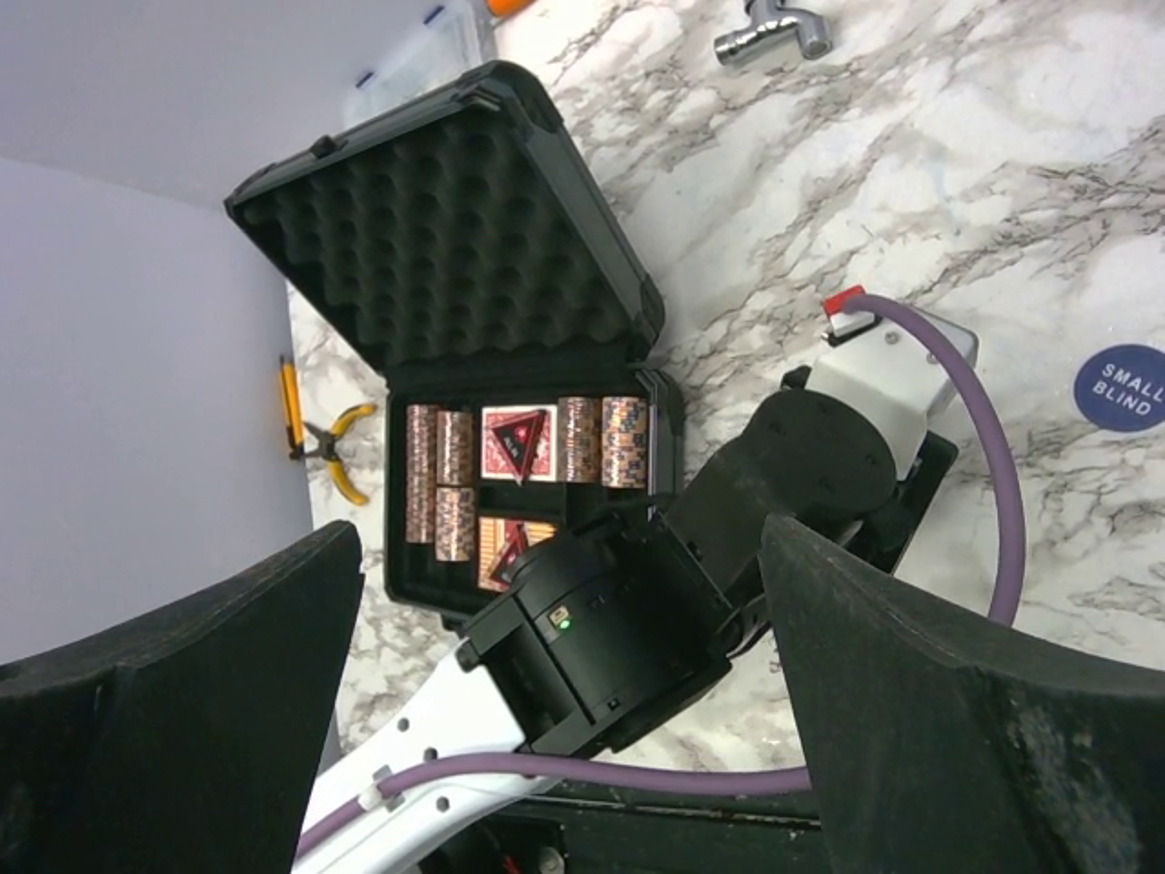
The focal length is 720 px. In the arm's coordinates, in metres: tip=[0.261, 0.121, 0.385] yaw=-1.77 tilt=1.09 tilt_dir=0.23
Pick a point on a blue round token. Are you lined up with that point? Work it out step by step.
Blue round token: at (1118, 390)
Spot straight below the gripper: (915, 506)
Gap right in the image ≈ 0.082 m
Gap up in the image ≈ 0.062 m
Image right, in the arm's axes = (cos(yaw), sin(yaw)) = (cos(-1.77), sin(-1.77)) = (-0.198, -0.980)
Image up, in the arm's axes = (-sin(yaw), cos(yaw)) = (0.980, -0.198)
Move = gap right · image right + gap up · image up = 0.082 · (-0.198, -0.980) + 0.062 · (0.980, -0.198) = (0.045, -0.093) m
Target = tip + move = (0.261, 0.121) + (0.045, -0.093) = (0.306, 0.028) m
Distance to move = √(0.045² + (-0.093)²) = 0.103 m
Lined up (within 0.02 m)? 0.103 ≥ 0.02, so no
